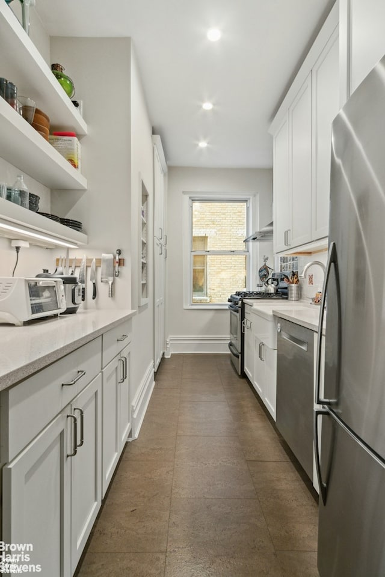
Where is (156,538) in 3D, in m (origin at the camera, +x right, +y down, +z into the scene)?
(-0.15, 1.07, 1.33)

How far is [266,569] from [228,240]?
4235 millimetres

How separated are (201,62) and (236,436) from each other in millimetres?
2904

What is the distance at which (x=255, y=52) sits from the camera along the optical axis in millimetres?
2404

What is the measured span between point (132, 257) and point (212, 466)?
1.44 metres

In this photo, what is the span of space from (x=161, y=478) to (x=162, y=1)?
9.38ft

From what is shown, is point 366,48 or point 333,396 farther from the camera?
point 366,48

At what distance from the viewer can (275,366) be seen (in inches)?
87.7

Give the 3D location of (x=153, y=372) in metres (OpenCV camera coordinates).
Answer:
(-0.41, 0.89, 3.25)

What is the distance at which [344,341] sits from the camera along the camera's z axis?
944 mm

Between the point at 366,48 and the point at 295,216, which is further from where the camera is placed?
the point at 295,216

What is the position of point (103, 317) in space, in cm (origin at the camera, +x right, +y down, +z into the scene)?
(-49, 16, 171)

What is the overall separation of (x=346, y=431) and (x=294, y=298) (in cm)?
262

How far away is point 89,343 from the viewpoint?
1.21 m

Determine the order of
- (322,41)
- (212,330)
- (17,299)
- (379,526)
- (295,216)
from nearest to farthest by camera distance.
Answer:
(379,526) < (17,299) < (322,41) < (295,216) < (212,330)

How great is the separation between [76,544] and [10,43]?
203 centimetres

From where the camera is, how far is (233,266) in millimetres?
5000

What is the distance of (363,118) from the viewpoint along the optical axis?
0.86 metres

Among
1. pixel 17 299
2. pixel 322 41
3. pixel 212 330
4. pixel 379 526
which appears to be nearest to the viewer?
pixel 379 526

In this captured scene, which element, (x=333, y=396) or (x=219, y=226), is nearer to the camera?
(x=333, y=396)

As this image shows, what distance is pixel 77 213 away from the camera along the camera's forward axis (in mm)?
2191

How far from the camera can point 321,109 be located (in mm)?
2188

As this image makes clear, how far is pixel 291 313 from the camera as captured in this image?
6.64ft
